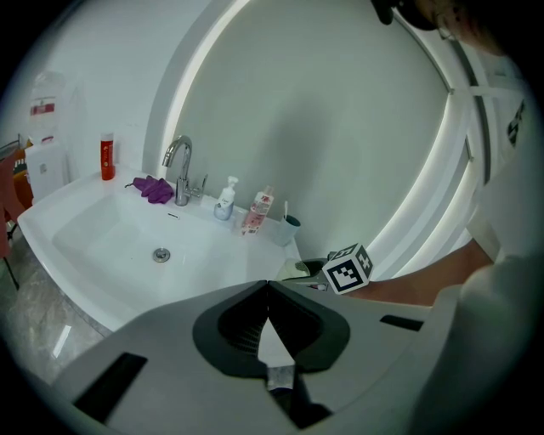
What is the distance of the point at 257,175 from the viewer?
614mm

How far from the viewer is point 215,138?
20.30 inches

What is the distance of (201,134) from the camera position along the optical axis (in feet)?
1.636

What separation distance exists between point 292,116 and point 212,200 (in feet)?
1.678

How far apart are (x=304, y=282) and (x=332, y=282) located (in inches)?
2.45

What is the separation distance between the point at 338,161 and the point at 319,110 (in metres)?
0.263

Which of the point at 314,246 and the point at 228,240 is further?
the point at 314,246

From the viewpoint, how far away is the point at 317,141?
537mm

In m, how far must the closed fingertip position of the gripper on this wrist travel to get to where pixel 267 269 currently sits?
0.362

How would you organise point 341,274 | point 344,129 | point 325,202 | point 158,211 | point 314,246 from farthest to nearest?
point 314,246 > point 325,202 > point 344,129 > point 158,211 > point 341,274

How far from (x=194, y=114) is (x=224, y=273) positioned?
2.327 feet

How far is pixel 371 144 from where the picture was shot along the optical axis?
0.533m

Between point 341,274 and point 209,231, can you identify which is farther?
point 209,231

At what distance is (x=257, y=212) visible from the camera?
454mm

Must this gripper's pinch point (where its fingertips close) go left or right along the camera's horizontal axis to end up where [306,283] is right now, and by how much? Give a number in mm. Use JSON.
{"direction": "right", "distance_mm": 72}

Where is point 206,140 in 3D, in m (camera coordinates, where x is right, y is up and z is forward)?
(-0.298, 0.362, 0.515)

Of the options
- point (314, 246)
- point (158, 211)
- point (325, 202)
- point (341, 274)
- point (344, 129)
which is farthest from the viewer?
point (314, 246)

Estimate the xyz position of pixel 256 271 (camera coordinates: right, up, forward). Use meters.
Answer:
(-0.050, -0.192, 0.435)

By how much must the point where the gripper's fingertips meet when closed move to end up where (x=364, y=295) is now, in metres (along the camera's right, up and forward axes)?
(0.194, -0.114, 0.105)

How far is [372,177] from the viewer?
625 mm

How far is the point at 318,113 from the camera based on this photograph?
471 mm

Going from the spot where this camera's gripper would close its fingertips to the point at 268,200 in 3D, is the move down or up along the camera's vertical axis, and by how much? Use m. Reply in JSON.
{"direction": "up", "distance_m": 0.113}

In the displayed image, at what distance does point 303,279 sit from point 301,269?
0.261 feet

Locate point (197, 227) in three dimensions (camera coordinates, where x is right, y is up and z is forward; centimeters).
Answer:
(-27.5, -3.7, 44.7)

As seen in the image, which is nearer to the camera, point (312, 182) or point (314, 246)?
point (312, 182)

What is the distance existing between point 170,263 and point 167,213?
185mm

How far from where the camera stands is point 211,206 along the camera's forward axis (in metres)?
0.505
